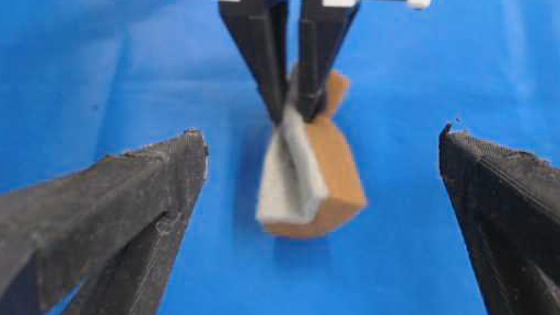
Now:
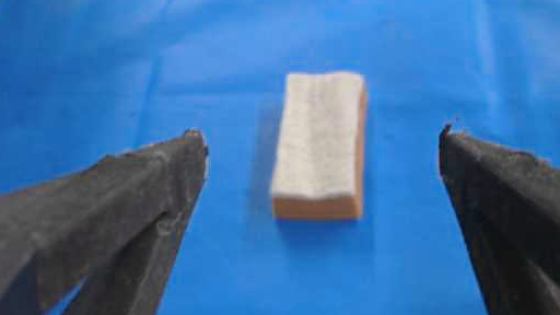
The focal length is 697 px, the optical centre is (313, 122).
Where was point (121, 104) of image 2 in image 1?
[83, 93]
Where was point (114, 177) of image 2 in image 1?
on the gripper
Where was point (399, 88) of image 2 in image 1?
[411, 77]
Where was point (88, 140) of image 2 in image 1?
[42, 137]
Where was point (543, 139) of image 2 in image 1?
out of view
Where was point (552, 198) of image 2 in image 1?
on the gripper
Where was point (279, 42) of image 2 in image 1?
hidden
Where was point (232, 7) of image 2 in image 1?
out of view
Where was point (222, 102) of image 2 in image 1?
[201, 92]
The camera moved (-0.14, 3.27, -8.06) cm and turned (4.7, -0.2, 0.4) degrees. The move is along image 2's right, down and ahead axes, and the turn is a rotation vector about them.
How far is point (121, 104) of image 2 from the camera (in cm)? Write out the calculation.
Match in image 1: (83, 93)
Lens distortion: small
Corrected for the turn = (83, 93) rotated by (-4.7, 0.2, -0.4) degrees = (86, 152)
Shift in y = 152 - 104 = 48 px
Pixels from centre = 152 - 122 = 30 px
Depth = (focal length · move down - pixels from centre · move ahead) / shift = (697 · 3.27 - 30 · (-8.06)) / 48 = (2279.19 - (-241.8)) / 48 = 2520.99 / 48 = 52.5 cm
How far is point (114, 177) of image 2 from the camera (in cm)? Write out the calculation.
Match in image 1: it moves with the camera, so can't triangulate
Estimated depth ≈ 12.4 cm
